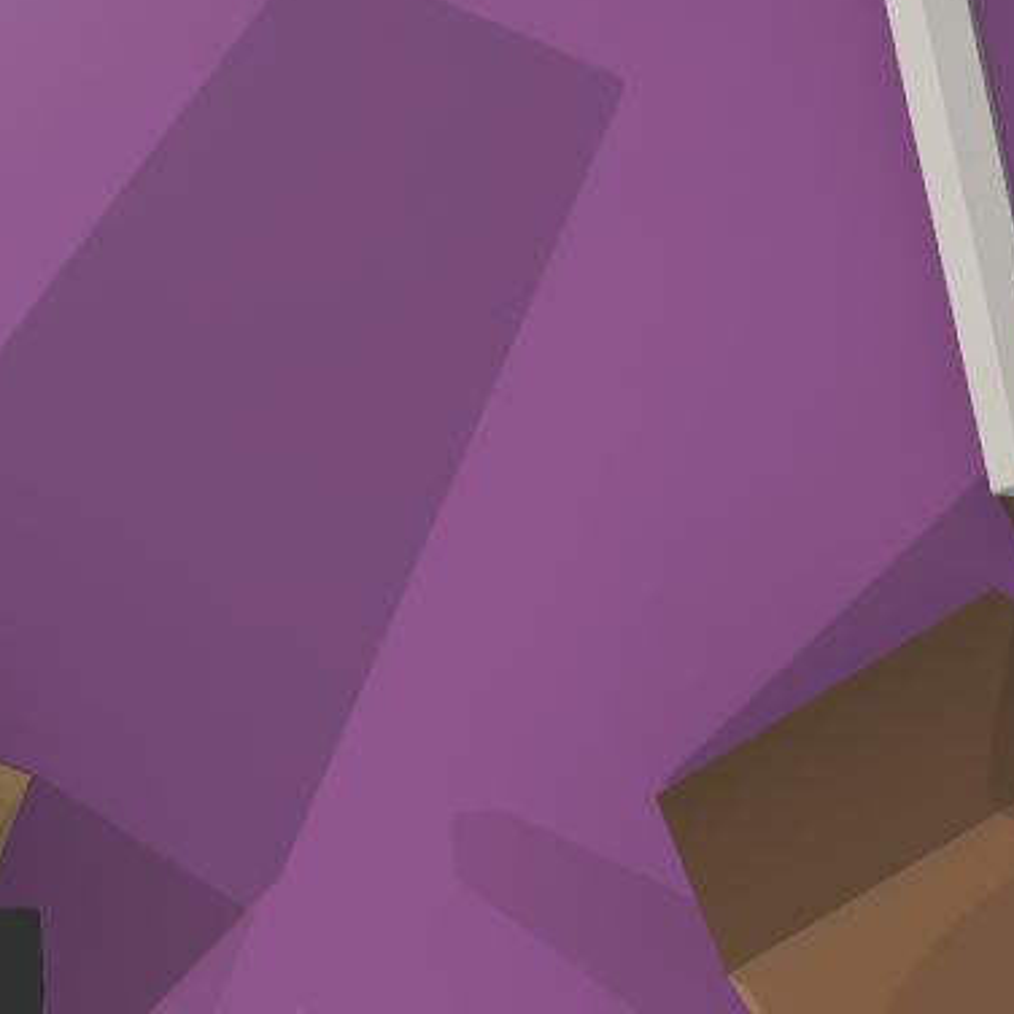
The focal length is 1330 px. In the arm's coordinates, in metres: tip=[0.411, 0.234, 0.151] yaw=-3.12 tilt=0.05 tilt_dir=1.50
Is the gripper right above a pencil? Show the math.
Pencil: pixel (956, 128)
Where the gripper would land: (494, 637)
Gap right in the picture ≈ 0.053 m
Gap up in the picture ≈ 0.063 m
Picture right, in the arm's axes = (cos(yaw), sin(yaw)) = (cos(-3.12), sin(-3.12)) = (-1.000, -0.022)
Picture up, in the arm's axes = (-sin(yaw), cos(yaw)) = (0.022, -1.000)
Move = gap right × picture right + gap up × picture up = 0.053 × (-1.000, -0.022) + 0.063 × (0.022, -1.000) = (-0.052, -0.064) m
Target = tip + move = (0.411, 0.234) + (-0.052, -0.064) = (0.359, 0.170) m
Length of the move = √((-0.052)² + (-0.064)²) = 0.082 m
Lined up (within 0.02 m)? 0.082 ≥ 0.02, so no
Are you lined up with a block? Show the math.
Block: pixel (950, 826)
Where the gripper would land: (494, 637)
Gap right in the picture ≈ 0.043 m
Gap up in the picture ≈ -0.007 m
Picture right, in the arm's axes = (cos(yaw), sin(yaw)) = (cos(-3.12), sin(-3.12)) = (-1.000, -0.022)
Picture up, in the arm's axes = (-sin(yaw), cos(yaw)) = (0.022, -1.000)
Move = gap right × picture right + gap up × picture up = 0.043 × (-1.000, -0.022) + (-0.007) × (0.022, -1.000) = (-0.043, 0.006) m
Target = tip + move = (0.411, 0.234) + (-0.043, 0.006) = (0.368, 0.240) m
Length of the move = √((-0.043)² + 0.006²) = 0.043 m
Lined up (within 0.02 m)? 0.043 ≥ 0.02, so no
